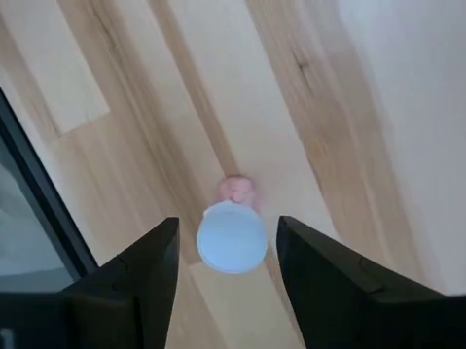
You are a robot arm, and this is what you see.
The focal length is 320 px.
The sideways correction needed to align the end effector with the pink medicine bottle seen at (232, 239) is 0.1 cm right.
